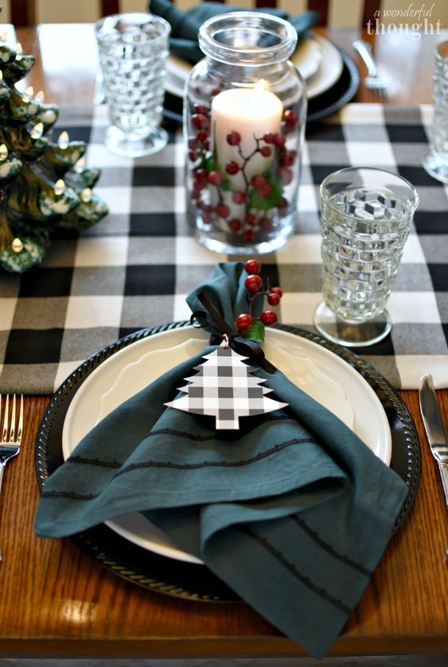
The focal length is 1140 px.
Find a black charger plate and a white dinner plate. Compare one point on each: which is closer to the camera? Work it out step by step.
Black charger plate: pixel (169, 567), depth ≈ 87.7 cm
White dinner plate: pixel (181, 348), depth ≈ 103.7 cm
Compare the depths: 87.7 < 103.7
Closer to the camera: black charger plate
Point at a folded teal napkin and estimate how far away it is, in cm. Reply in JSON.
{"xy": [242, 491], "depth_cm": 87.9}
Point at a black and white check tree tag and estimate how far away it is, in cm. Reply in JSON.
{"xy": [225, 390], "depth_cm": 96.3}
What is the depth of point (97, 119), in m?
1.456
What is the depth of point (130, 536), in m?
0.879
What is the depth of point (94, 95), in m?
1.509
